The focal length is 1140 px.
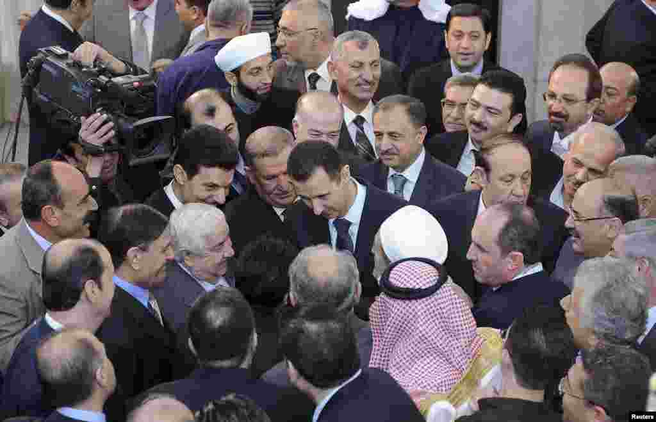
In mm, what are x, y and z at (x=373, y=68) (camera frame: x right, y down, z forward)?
(230, -715, 5738)

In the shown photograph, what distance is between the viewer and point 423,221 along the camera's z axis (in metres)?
3.99

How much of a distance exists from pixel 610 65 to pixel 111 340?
3.37m

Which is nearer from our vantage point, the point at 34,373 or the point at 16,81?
the point at 34,373

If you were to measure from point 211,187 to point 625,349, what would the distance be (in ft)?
7.14

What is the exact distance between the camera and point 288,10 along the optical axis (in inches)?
241

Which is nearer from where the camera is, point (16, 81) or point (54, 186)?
point (54, 186)

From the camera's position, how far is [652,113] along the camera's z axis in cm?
664

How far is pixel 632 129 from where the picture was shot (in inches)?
236

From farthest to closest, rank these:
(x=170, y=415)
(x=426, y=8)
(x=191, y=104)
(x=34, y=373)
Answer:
(x=426, y=8)
(x=191, y=104)
(x=34, y=373)
(x=170, y=415)

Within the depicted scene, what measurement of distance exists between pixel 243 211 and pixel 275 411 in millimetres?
1732

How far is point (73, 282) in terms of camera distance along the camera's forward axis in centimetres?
370

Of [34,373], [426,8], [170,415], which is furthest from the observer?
[426,8]

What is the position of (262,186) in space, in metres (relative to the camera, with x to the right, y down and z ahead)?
(-0.28, -0.11, 4.98)

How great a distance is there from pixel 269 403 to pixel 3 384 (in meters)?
1.01

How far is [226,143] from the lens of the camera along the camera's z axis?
4.81 meters

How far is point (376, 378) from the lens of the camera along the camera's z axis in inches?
130

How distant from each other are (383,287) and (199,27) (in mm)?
3277

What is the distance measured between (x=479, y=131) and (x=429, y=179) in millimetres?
474

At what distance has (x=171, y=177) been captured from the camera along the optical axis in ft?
17.3

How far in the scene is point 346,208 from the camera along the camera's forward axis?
4680mm

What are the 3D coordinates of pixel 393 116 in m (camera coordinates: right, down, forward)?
(0.30, -0.43, 5.20)

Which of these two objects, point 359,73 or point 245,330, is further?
point 359,73
